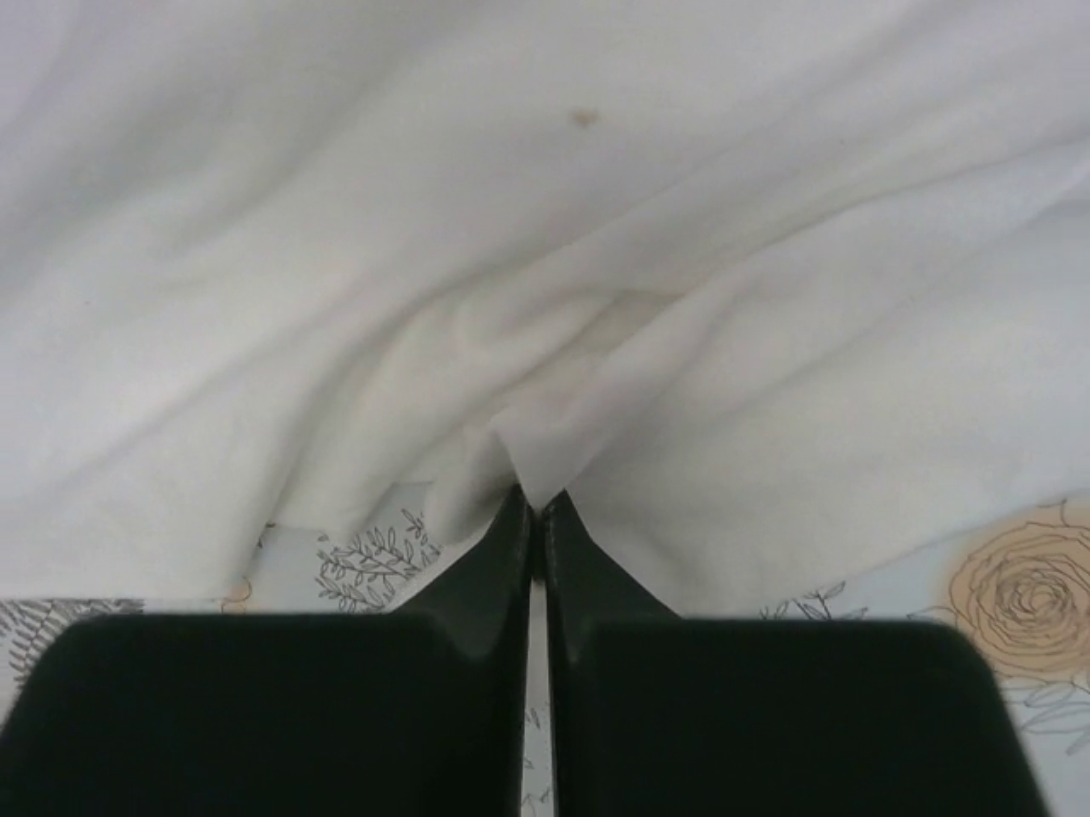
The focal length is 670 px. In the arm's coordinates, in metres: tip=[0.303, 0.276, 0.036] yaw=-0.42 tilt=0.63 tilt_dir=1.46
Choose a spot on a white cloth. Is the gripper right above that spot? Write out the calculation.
White cloth: pixel (728, 271)
Where the gripper would land: (548, 486)
Offset right in the picture ≈ 0.038 m
Offset up in the picture ≈ 0.049 m
Picture right, in the arm's axes = (cos(yaw), sin(yaw)) = (cos(-0.42), sin(-0.42)) = (0.913, -0.408)
Picture up, in the arm's axes = (-sin(yaw), cos(yaw)) = (0.408, 0.913)
Move = offset right * picture right + offset up * picture up = 0.038 * (0.913, -0.408) + 0.049 * (0.408, 0.913) = (0.055, 0.029) m
New position = tip + move = (0.303, 0.276) + (0.055, 0.029) = (0.358, 0.305) m
Length of the move = sqrt(0.055^2 + 0.029^2) = 0.062 m
Lined up (within 0.02 m)? 0.062 >= 0.02, so no
